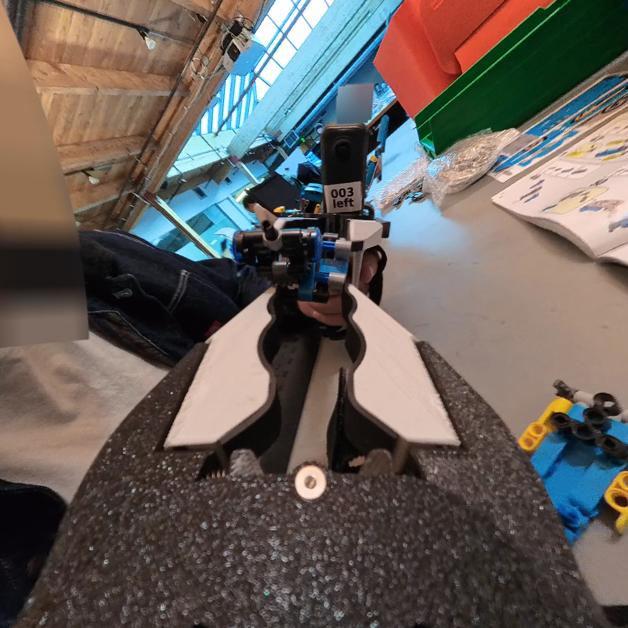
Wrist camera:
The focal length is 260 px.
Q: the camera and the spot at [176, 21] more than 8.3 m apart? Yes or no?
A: no
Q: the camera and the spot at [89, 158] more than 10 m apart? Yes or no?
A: no
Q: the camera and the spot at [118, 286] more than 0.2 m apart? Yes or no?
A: yes
